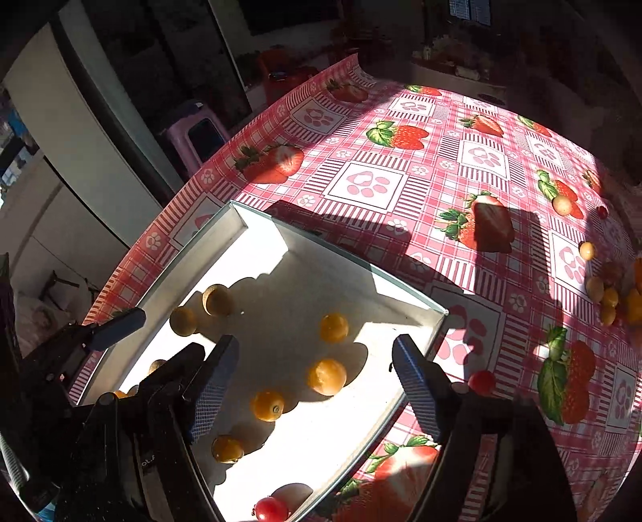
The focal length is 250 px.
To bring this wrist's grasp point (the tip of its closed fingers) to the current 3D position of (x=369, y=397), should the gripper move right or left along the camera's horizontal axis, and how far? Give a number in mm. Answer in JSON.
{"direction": "right", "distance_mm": 35}

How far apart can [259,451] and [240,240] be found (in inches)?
7.36

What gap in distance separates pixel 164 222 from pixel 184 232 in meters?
0.03

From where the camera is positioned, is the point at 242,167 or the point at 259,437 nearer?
the point at 259,437

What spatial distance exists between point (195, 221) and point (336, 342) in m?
0.19

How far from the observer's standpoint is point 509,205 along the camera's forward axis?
0.20 m

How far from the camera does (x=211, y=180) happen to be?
24.8 centimetres

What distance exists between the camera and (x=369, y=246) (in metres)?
0.20

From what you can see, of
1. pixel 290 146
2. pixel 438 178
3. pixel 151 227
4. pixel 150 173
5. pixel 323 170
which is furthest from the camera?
pixel 150 173

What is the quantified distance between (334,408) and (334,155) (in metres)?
0.27

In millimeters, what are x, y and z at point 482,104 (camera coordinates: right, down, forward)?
(336, -339, 316)

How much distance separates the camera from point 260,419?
0.15m

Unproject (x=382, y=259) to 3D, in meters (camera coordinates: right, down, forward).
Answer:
(0.056, -0.012, 0.196)

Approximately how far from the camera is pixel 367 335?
0.17 meters

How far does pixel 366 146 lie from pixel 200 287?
0.25 m

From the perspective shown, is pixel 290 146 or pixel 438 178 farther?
pixel 290 146

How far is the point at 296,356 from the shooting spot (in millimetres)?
167

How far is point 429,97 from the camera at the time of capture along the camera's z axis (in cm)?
34.3

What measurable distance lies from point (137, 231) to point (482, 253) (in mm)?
1355

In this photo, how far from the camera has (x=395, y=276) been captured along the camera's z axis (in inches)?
7.34

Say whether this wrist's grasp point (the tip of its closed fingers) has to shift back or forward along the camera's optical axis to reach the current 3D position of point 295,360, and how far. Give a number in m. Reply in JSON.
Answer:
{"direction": "forward", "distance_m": 0.036}

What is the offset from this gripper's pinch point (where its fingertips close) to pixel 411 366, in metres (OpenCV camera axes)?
(0.038, 0.000, -0.040)

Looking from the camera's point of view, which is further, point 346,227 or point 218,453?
point 346,227

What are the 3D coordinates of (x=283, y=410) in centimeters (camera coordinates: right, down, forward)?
(-2.1, 9.2, 14.8)

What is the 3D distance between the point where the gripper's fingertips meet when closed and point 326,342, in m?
0.04

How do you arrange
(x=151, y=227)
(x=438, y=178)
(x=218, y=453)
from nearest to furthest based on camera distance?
1. (x=218, y=453)
2. (x=151, y=227)
3. (x=438, y=178)

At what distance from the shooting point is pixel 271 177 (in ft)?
0.91
